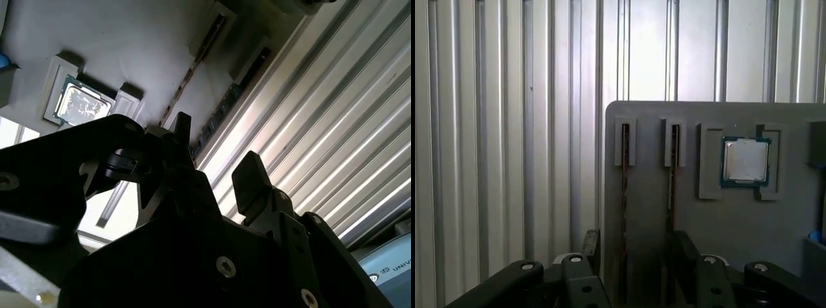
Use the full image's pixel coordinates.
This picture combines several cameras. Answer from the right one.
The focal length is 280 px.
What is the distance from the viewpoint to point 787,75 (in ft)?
0.721

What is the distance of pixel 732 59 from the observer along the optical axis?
221mm

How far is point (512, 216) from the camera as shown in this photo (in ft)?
0.767

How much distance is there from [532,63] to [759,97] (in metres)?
0.187

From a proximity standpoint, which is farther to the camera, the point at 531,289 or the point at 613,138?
the point at 613,138

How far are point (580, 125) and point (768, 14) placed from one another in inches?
6.92

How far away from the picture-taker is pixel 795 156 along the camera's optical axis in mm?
217

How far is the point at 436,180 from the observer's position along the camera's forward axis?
0.235m

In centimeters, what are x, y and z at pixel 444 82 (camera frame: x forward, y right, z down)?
(22.8, -14.9, -6.1)

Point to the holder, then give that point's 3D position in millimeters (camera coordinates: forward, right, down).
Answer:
(728, 227), at (222, 87, 59)

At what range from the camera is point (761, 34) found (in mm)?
219

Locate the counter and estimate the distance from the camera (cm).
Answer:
(499, 122), 22.9 cm

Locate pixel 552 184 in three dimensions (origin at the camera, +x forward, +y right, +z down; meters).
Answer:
(0.231, -0.058, 0.026)

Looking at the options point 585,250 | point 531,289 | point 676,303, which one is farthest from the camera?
point 676,303

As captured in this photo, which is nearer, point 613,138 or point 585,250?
point 585,250

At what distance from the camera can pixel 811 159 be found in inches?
8.41

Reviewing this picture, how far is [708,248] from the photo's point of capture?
0.223 metres

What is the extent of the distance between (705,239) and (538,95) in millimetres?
181

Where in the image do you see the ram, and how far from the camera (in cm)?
(625, 193), 22.1 cm

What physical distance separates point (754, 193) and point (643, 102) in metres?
0.114
